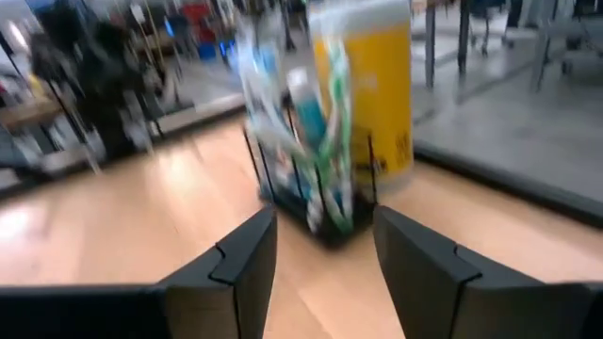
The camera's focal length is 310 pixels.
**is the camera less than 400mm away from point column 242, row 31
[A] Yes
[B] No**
[A] Yes

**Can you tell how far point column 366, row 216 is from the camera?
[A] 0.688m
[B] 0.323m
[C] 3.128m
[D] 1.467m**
[B] 0.323m

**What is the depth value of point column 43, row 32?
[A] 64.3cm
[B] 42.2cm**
[B] 42.2cm

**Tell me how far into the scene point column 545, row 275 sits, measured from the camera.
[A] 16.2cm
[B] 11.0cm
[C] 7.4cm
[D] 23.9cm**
[D] 23.9cm

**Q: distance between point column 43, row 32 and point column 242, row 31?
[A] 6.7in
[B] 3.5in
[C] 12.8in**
[C] 12.8in

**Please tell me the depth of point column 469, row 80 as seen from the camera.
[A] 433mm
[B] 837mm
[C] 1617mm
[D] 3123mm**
[D] 3123mm

